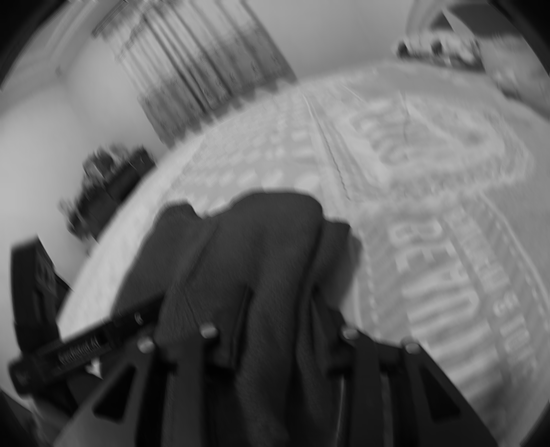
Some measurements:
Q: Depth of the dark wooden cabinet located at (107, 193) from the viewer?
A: That's 58.6 inches.
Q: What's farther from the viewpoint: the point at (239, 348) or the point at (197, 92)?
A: The farther one is the point at (197, 92).
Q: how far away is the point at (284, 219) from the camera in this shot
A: I'd estimate 5.4 inches.
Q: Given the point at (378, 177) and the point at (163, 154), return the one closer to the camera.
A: The point at (378, 177) is closest.
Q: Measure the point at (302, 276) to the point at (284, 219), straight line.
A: About 1.7 inches apart.
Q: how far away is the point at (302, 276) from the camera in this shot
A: It's about 4.4 inches away.
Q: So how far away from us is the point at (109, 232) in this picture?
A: Its depth is about 24.7 inches.
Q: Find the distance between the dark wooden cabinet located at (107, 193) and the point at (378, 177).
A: 85.7 inches
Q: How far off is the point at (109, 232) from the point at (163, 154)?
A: Around 76.7 inches, point to point.
